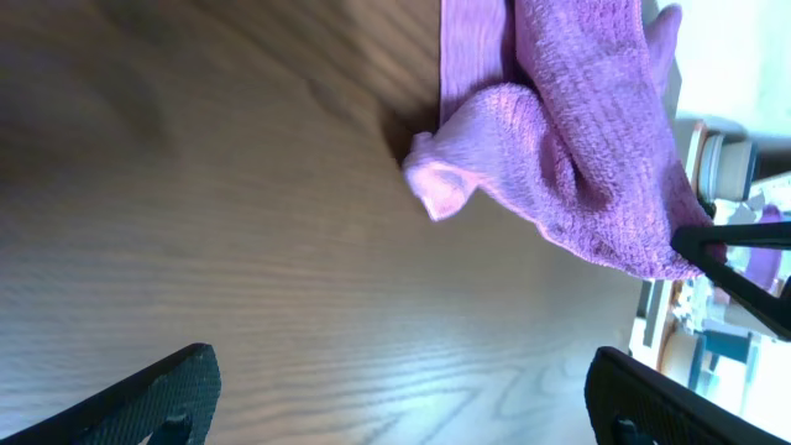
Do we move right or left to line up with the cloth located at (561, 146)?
From what I can see, right.
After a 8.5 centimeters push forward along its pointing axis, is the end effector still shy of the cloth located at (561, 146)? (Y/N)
Y
